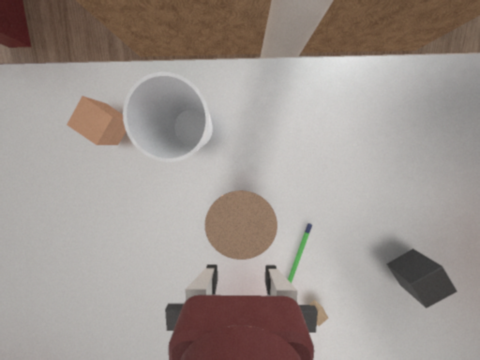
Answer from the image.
in-plane offset from the gripper's centerline to the cube at 97,122: left: 160 millimetres, then up: 139 millimetres
lateral correction for the block at 422,277: right
offset from gripper axis to the cube at 321,313: right: 114 millimetres, then down: 124 millimetres
forward gripper travel left to the cube at 321,313: 84 millimetres
the pen forward distance from tips along the gripper's axis: 95 millimetres
